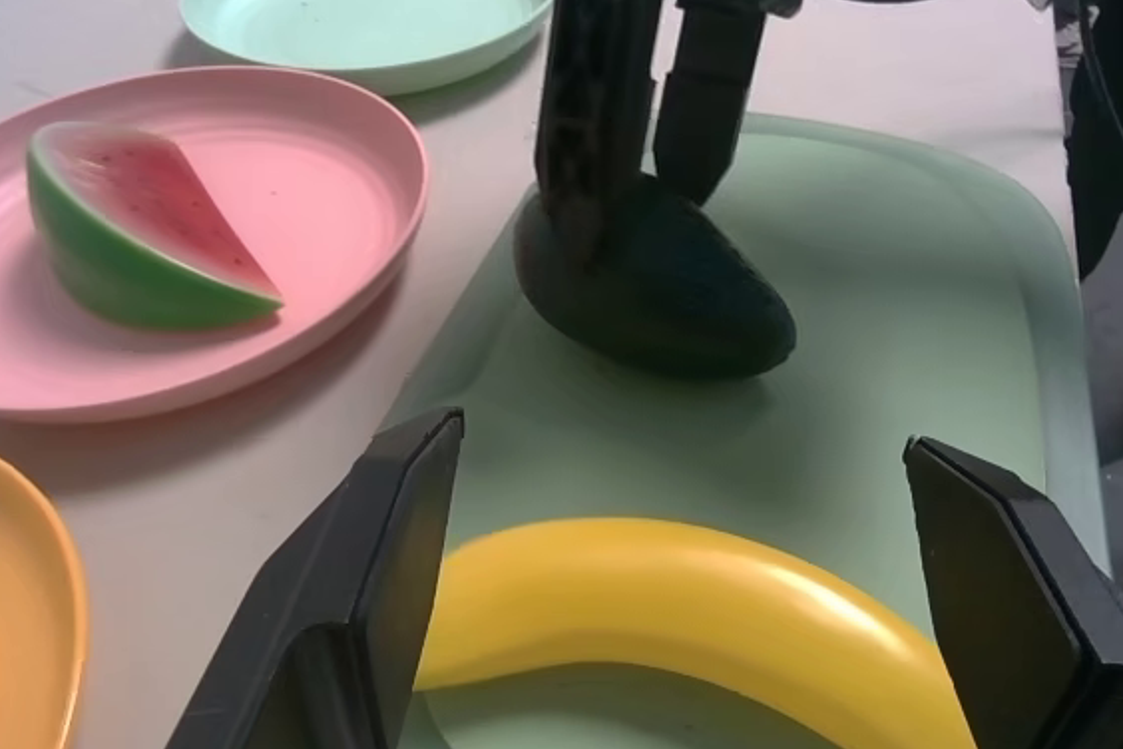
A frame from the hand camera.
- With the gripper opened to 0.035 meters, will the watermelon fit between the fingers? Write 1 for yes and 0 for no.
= 0
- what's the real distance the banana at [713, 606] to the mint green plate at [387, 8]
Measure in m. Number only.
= 0.393
